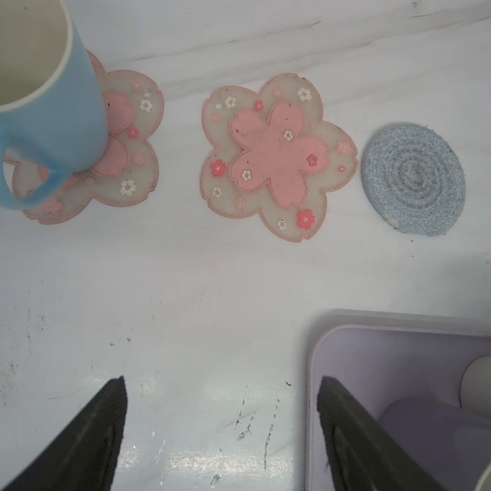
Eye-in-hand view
[request] If the purple-grey mug at pixel (451, 434) started tipping sideways toward the light blue mug at pixel (17, 106), which side of the purple-grey mug at pixel (451, 434), right or left as the camera sees it, would need a brace?
A. left
B. right
[reply] A
[request] In Hebrew reading order, which of the purple-grey mug at pixel (451, 434) or the light blue mug at pixel (17, 106) would be read last?
A. the purple-grey mug
B. the light blue mug
[reply] B
[request] Which half of the picture would contain the part of the pink flower coaster at pixel (132, 170), right or left, after a flip that keeps the top and bottom edges where they are?
A. left
B. right
[reply] B
